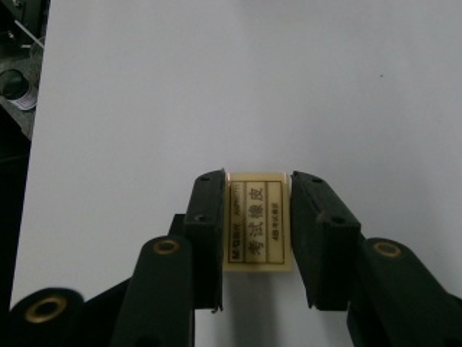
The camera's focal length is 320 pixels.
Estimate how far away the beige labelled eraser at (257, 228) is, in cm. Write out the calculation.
True size ≈ 2.6 cm
Edge pixels: (257, 174), (257, 271)
Apparent size = 271 − 174 = 97 px
Depth = focal length × true size ÷ apparent size = 320 × 2.6 ÷ 97 = 8.6 cm
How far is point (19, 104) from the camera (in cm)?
99.0
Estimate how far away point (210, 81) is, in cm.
14.7
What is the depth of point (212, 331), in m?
0.112
